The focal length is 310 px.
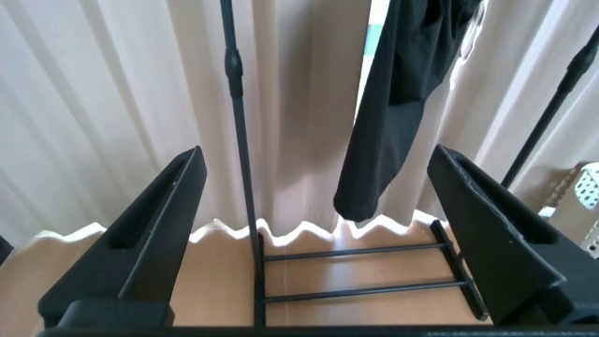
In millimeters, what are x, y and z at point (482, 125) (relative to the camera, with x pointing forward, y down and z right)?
(1000, -144, 609)

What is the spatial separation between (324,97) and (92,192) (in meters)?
0.942

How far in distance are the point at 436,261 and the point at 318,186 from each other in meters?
0.566

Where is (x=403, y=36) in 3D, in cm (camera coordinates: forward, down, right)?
(46.6, -20.3, 16.3)

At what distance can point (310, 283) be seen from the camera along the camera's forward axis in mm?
1155

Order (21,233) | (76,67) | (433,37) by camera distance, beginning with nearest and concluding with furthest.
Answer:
(433,37), (76,67), (21,233)

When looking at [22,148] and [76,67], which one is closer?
[76,67]

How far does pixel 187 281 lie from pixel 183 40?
0.865 m

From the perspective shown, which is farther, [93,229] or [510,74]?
[93,229]

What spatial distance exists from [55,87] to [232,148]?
52.4 centimetres

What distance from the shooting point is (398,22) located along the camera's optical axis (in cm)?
44.6

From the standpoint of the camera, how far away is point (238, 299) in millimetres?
1112

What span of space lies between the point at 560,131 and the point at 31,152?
1.808 m

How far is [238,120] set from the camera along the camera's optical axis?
69.1 cm

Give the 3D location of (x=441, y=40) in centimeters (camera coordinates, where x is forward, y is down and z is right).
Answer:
(52.7, -22.4, 25.0)

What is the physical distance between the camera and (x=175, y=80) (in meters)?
0.855

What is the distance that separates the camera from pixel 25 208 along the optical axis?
3.890 feet

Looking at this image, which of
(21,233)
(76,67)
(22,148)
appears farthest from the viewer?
(21,233)

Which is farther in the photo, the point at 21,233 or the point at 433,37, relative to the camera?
the point at 21,233

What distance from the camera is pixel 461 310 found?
1074 mm

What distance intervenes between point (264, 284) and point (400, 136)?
2.523 feet

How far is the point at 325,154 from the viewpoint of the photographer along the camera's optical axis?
3.507 feet

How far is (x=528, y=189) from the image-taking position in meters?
1.271
